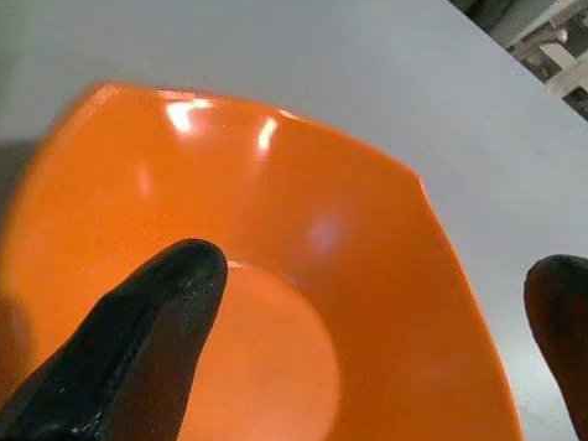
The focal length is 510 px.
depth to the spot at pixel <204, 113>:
18.6 cm
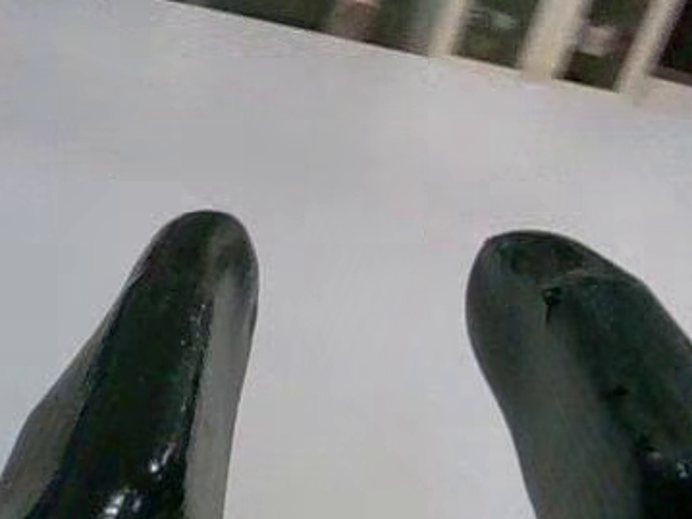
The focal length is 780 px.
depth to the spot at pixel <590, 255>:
8.9 cm
